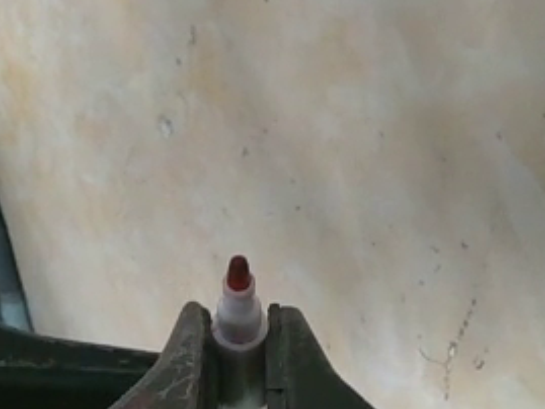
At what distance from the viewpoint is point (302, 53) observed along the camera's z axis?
193mm

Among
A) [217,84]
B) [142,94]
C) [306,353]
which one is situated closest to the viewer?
[306,353]

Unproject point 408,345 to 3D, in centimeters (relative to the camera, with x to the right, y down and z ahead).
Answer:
(3.3, 3.5, 19.4)

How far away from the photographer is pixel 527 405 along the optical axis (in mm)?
166

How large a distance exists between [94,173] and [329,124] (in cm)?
17.3

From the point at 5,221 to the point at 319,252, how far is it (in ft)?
1.108

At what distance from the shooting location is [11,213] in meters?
0.479

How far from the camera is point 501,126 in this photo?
0.488 ft

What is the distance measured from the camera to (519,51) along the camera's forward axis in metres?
0.140

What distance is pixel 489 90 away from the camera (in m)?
0.148

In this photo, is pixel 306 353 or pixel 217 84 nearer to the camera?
pixel 306 353

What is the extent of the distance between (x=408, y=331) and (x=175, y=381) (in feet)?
0.323

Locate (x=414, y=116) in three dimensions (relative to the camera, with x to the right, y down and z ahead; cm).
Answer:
(3.0, -1.8, 16.7)

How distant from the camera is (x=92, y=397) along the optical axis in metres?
0.144

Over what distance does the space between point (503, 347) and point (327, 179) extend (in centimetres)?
6.1

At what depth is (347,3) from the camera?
0.174m

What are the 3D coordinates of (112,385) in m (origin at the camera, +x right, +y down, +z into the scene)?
(-0.029, 0.033, 0.143)

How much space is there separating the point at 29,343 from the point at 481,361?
3.75 inches

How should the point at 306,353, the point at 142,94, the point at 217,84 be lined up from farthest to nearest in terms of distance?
the point at 142,94 → the point at 217,84 → the point at 306,353

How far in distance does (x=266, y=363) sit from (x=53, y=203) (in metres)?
0.297

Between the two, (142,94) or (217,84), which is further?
(142,94)

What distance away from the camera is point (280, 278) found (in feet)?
0.772
